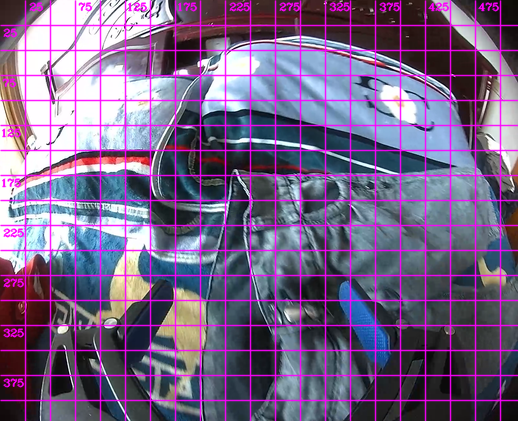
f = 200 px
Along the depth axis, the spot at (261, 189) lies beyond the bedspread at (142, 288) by 0.048m.
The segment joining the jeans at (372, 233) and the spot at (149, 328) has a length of 0.214m.
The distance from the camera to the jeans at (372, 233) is 0.189m.
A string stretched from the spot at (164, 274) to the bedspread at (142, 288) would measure 0.032m.
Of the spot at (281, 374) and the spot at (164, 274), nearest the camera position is the spot at (281, 374).
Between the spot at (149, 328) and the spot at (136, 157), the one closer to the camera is the spot at (149, 328).
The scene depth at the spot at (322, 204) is 0.219m.
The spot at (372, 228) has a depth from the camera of 0.195m.
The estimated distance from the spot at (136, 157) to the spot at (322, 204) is 0.232m.
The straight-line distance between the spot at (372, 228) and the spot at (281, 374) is 0.174m.
